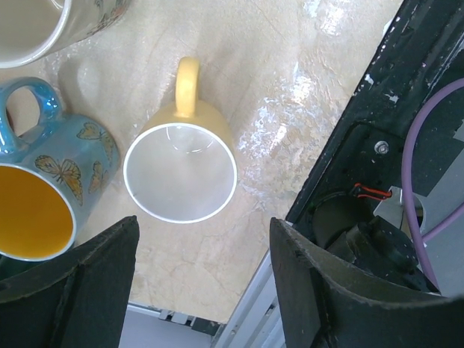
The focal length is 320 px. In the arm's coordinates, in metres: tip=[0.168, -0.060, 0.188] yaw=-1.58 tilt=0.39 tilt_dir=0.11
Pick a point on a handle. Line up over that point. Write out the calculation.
Handle: at (188, 64)
Where the gripper would land: (220, 114)
Error right in the image ~ -0.018 m
Error up in the image ~ 0.058 m
Image right, in the arm's axes = (cos(yaw), sin(yaw)) = (cos(-1.58), sin(-1.58)) = (-0.009, -1.000)
Image up, in the arm's axes = (-sin(yaw), cos(yaw)) = (1.000, -0.009)
Move = error right * image right + error up * image up = -0.018 * (-0.009, -1.000) + 0.058 * (1.000, -0.009) = (0.058, 0.017) m
Goal = tip + move = (0.168, -0.060) + (0.058, 0.017) = (0.226, -0.043) m
Distance to move = sqrt(0.058**2 + 0.017**2) = 0.060 m
Lined up already (within 0.02 m)? 0.060 >= 0.02, so no
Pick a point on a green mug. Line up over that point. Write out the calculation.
Green mug: at (3, 267)
Where the gripper would land: (220, 114)
Error right in the image ~ -0.197 m
Error up in the image ~ -0.126 m
Image right, in the arm's axes = (cos(yaw), sin(yaw)) = (cos(-1.58), sin(-1.58)) = (-0.009, -1.000)
Image up, in the arm's axes = (-sin(yaw), cos(yaw)) = (1.000, -0.009)
Move = error right * image right + error up * image up = -0.197 * (-0.009, -1.000) + (-0.126) * (1.000, -0.009) = (-0.124, 0.198) m
Goal = tip + move = (0.168, -0.060) + (-0.124, 0.198) = (0.044, 0.138) m
Distance to move = sqrt((-0.124)**2 + 0.198**2) = 0.234 m
Lined up already (within 0.02 m)? 0.234 >= 0.02, so no
